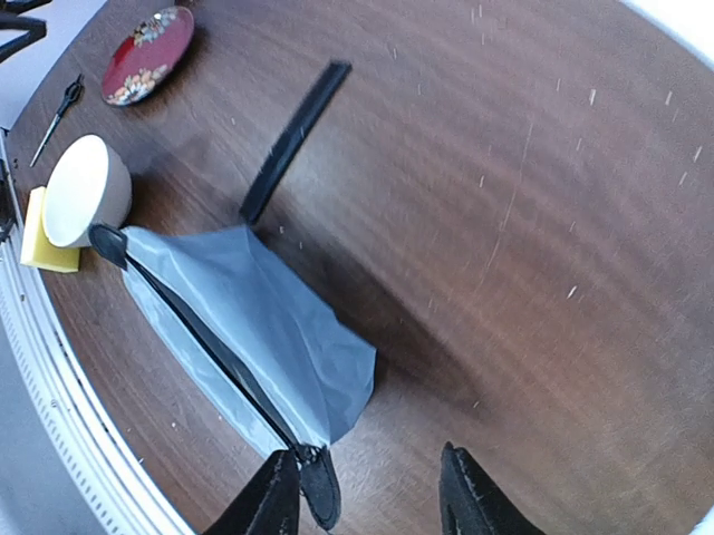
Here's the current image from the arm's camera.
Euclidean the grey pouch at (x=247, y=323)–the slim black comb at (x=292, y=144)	7.1 inches
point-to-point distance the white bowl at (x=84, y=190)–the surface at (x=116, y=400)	8.6 inches
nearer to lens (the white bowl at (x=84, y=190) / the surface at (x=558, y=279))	The surface at (x=558, y=279)
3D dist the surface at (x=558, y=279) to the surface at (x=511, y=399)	3.7 inches
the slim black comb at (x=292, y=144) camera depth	12.3 inches
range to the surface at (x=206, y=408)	11.5 inches
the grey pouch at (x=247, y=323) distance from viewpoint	7.6 inches
